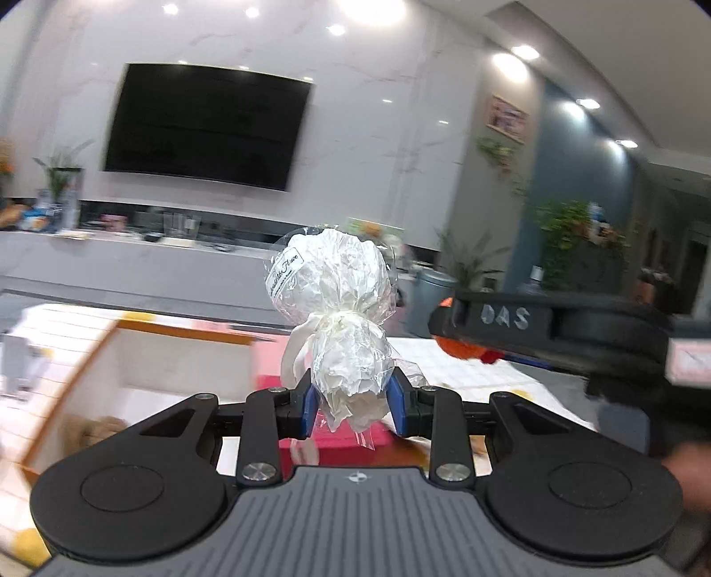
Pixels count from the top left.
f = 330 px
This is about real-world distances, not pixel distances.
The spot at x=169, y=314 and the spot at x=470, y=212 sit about 2.11 metres from each other.
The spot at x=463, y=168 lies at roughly 2.19 metres from the camera.
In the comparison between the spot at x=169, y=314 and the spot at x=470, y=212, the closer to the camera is the spot at x=169, y=314.
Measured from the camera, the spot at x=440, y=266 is 2.39 metres away.
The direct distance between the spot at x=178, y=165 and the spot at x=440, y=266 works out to 1.88 metres.
